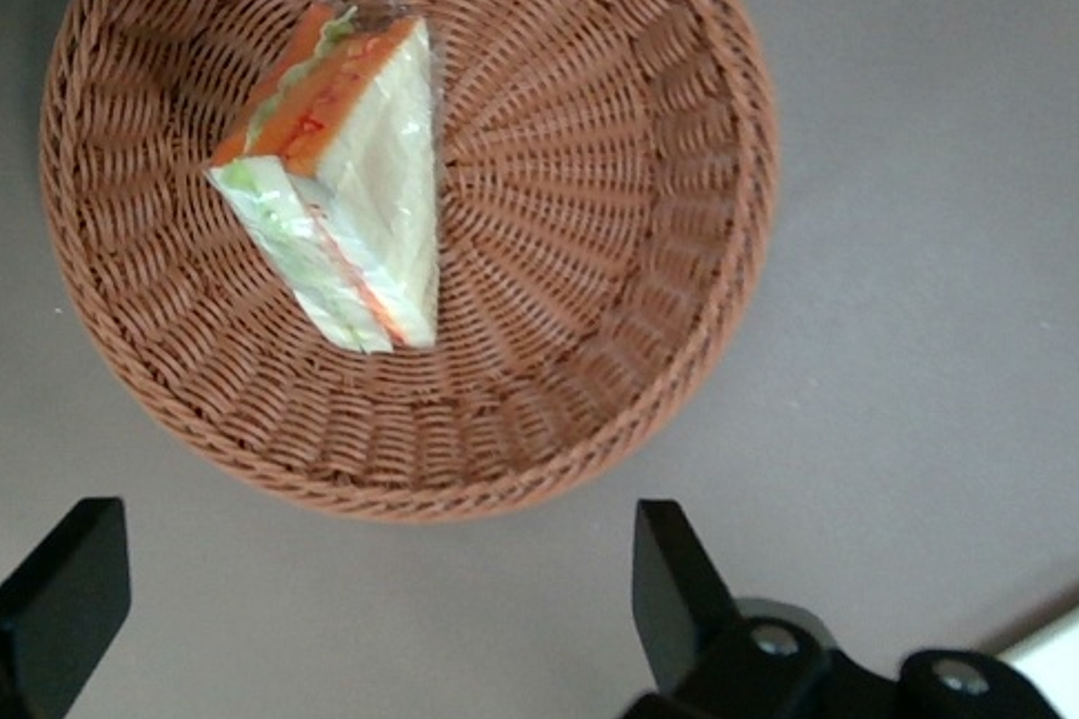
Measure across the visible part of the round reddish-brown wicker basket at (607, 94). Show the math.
True span ≈ 28.8 cm
Edges: (43, 154), (773, 154)
Span in pixels = 773 - 43 = 730 px
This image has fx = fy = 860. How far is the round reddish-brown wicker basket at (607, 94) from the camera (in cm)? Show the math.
Depth = focal length * true span / span in pixels = 860 * 28.8 / 730 = 33.9 cm
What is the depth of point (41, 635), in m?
0.116
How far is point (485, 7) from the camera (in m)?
0.362
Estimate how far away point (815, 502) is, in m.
0.423
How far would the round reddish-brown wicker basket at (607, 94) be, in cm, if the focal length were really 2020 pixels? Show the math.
Depth = focal length * true span / span in pixels = 2020 * 28.8 / 730 = 79.7 cm
